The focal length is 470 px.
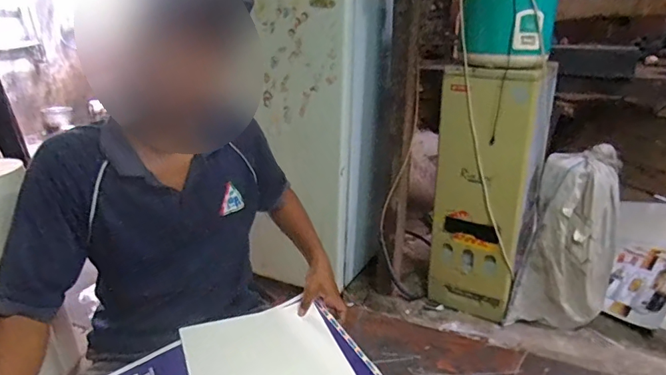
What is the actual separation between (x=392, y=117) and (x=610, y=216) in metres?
0.74

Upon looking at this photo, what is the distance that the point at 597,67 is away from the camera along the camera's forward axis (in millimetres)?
1704

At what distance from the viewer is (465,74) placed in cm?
138.8

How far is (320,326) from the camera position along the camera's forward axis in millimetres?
1017

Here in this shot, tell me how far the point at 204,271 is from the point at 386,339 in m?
0.70

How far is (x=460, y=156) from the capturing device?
4.804ft

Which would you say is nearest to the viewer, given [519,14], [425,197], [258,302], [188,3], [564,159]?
[188,3]

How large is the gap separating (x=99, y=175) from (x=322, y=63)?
0.75 metres

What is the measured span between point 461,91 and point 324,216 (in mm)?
602

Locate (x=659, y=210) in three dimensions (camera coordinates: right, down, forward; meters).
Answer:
(1.160, 0.083, 1.632)

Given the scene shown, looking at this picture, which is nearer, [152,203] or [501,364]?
[152,203]

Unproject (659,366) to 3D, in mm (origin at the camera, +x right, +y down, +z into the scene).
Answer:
(945, 517, 1335)

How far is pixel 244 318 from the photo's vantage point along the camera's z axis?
1016 millimetres

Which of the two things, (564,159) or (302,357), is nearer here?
(302,357)

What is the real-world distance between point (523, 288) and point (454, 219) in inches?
12.39

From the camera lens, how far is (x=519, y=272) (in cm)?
150.5

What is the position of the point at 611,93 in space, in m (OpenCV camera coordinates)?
(1.080, -0.365, 1.782)

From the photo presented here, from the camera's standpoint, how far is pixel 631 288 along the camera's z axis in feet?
5.26

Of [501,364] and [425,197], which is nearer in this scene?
[501,364]

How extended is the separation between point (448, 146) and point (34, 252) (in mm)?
1126

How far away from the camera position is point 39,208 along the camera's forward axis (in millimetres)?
794

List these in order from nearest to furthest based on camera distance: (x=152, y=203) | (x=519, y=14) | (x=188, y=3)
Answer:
(x=188, y=3) → (x=152, y=203) → (x=519, y=14)

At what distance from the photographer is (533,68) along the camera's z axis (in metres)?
1.31
